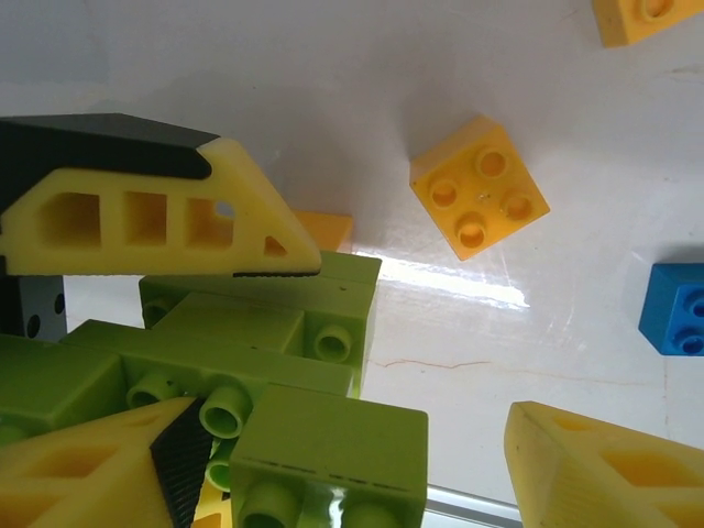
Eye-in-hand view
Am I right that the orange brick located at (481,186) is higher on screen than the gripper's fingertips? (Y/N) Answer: Y
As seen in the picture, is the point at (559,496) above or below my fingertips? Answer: below
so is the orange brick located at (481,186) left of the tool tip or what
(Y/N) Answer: N
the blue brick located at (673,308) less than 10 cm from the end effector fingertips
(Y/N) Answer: N
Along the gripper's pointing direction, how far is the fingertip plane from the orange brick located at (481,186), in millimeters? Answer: 59 mm
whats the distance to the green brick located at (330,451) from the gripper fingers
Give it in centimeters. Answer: 2.1 cm
